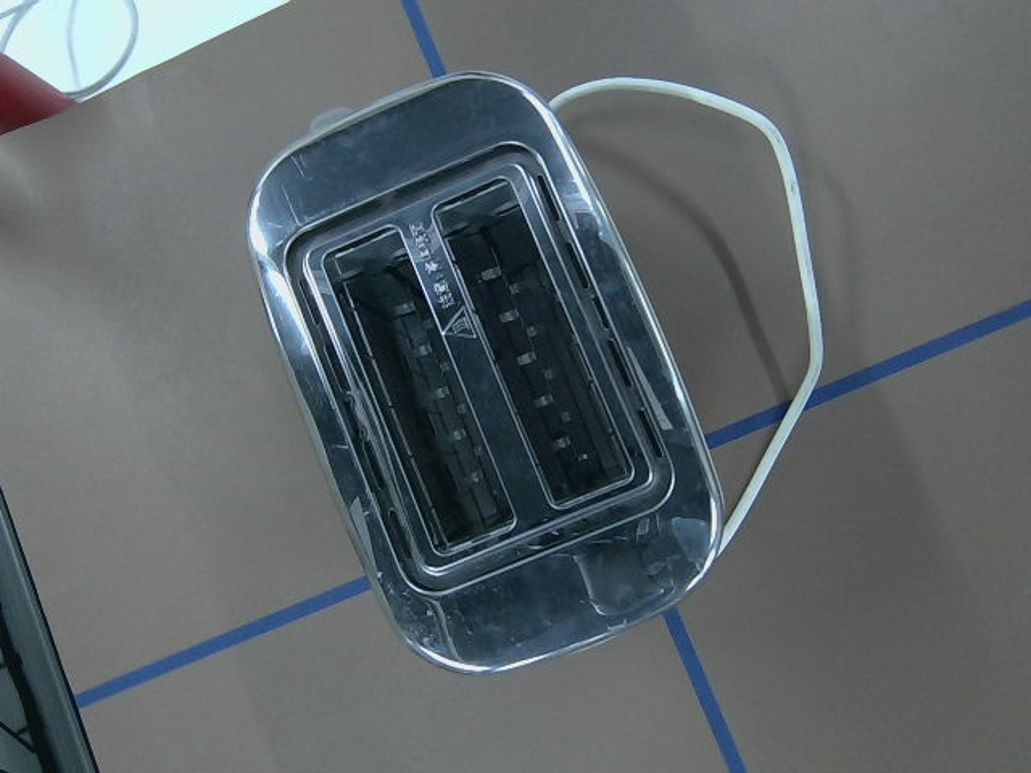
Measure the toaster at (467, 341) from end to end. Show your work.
True size ≈ 24.9 cm
Endpoints: (369, 106), (593, 643)
Size in the image = sqrt((593 - 369)^2 + (643 - 106)^2) = 582 px
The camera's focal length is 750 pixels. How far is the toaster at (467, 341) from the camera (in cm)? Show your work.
Depth = focal length * true size / size in the image = 750 * 24.9 / 582 = 32.1 cm
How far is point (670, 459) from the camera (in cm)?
30.5
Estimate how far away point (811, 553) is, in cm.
47.4
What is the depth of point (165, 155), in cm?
53.7
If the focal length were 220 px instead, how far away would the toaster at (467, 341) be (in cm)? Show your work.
Depth = focal length * true size / size in the image = 220 * 24.9 / 582 = 9.4 cm
